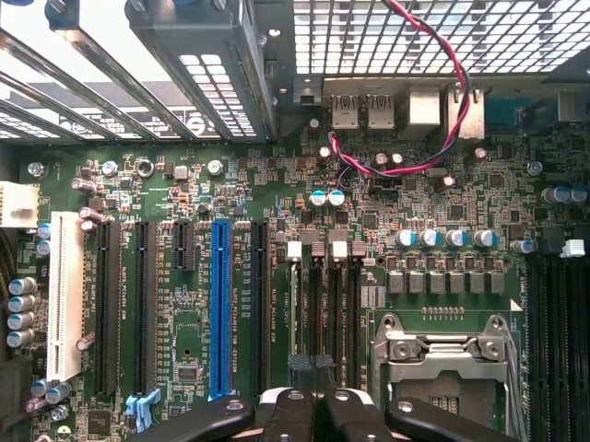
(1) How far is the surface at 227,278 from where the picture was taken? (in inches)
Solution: 7 in
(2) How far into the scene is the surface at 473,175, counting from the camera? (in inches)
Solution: 8 in
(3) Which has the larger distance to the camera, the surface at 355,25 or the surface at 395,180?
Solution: The surface at 395,180
